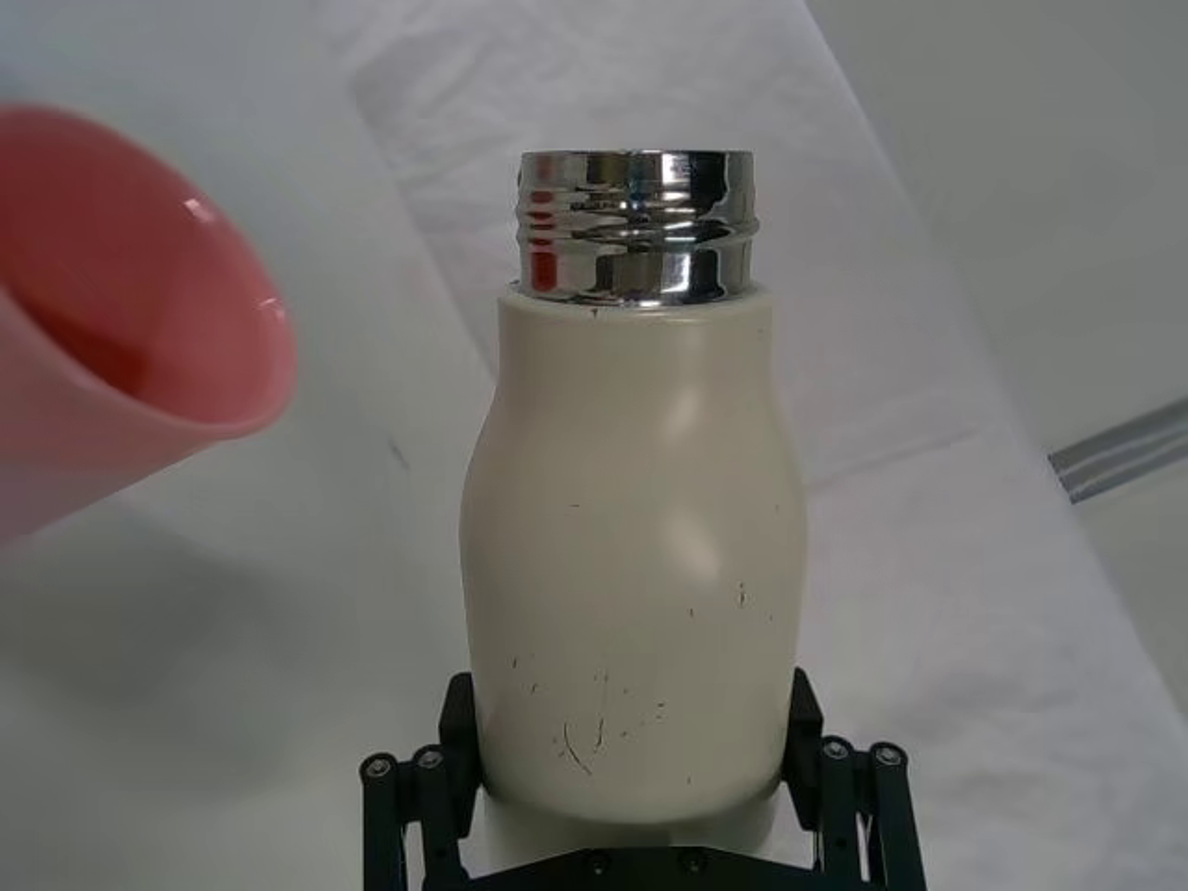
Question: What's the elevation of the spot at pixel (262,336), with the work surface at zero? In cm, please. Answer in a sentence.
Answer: Relative to the work surface, the height of the spot at pixel (262,336) is 8.2 cm.

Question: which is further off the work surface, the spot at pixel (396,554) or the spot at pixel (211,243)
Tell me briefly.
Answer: The one that's higher is the spot at pixel (211,243).

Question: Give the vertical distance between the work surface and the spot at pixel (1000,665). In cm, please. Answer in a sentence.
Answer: Relative to the work surface, the height of the spot at pixel (1000,665) is 21.6 cm.

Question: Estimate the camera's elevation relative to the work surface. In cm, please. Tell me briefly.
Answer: The camera is 17.7 cm above the work surface.

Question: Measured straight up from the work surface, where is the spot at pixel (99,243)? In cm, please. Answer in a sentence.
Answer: The spot at pixel (99,243) is 6.6 cm above the work surface.

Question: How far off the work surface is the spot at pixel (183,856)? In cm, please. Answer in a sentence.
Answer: Relative to the work surface, the height of the spot at pixel (183,856) is 0.0 cm.

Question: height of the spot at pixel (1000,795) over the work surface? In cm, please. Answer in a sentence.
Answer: Measured up from the work surface, the spot at pixel (1000,795) is at 17.6 cm.

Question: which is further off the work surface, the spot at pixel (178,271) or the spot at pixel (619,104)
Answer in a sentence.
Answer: Of the spot at pixel (178,271) and the spot at pixel (619,104), the spot at pixel (619,104) is higher.

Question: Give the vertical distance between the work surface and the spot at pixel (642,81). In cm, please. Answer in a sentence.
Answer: Relative to the work surface, the height of the spot at pixel (642,81) is 18.3 cm.

